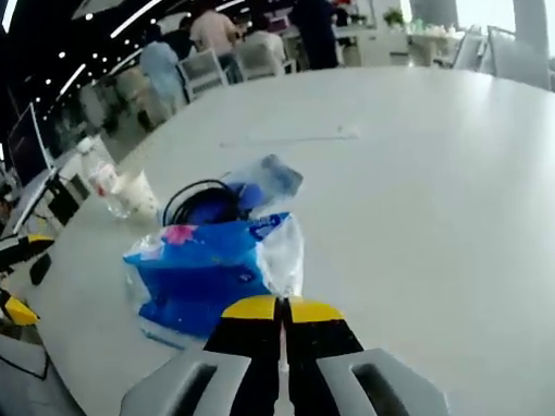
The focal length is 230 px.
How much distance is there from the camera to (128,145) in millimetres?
3574

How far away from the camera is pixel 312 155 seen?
1.222ft

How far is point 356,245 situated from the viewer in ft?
0.76

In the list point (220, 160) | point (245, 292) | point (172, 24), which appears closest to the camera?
point (245, 292)

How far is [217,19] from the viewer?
80.36 inches

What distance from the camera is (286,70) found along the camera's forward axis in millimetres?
2164

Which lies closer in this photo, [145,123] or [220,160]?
[220,160]

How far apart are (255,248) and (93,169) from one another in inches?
14.63

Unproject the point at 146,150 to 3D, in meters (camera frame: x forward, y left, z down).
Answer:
(0.646, 0.427, -0.179)

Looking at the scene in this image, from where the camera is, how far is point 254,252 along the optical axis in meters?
0.13

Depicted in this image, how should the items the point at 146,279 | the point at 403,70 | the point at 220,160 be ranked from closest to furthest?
the point at 146,279
the point at 220,160
the point at 403,70

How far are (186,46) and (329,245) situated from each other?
3.17 m

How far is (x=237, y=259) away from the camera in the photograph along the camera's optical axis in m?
0.13

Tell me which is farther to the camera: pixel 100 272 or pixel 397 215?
pixel 100 272

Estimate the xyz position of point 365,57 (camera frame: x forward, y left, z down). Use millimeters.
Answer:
(2270, -1087, -1861)

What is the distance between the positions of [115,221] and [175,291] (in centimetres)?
36.3

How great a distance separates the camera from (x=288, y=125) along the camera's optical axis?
47.5 centimetres

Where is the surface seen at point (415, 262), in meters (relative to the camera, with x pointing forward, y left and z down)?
(0.195, -0.136, 0.056)

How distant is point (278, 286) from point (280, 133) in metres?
0.40

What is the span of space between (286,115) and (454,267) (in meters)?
0.47

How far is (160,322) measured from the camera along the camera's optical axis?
0.14 metres

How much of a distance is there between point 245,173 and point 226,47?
108.18 inches

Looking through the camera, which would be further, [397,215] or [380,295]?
[397,215]
